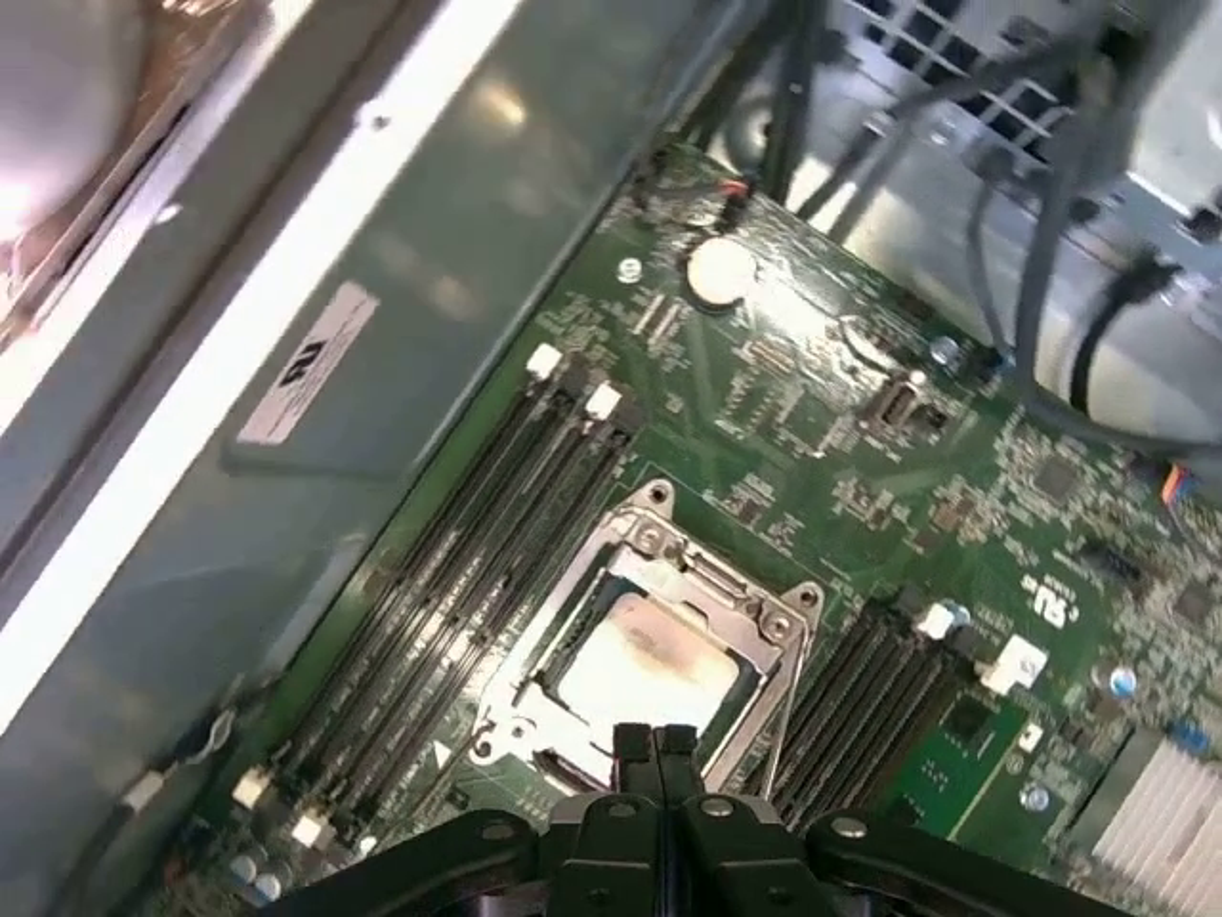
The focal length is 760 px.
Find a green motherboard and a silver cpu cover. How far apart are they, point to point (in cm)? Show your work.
Green motherboard: pixel (829, 438), depth ≈ 23.4 cm
Silver cpu cover: pixel (652, 631), depth ≈ 22.3 cm
Difference in the image plane ≈ 8.0 cm
Depth difference = 23.4 - 22.3 = 1.1 cm
Distance = √(difference in the image plane² + depth difference²) = √(8.0² + 1.1²) = 8.1 cm
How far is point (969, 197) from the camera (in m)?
0.249
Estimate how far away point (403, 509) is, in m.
0.232
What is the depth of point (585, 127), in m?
0.172
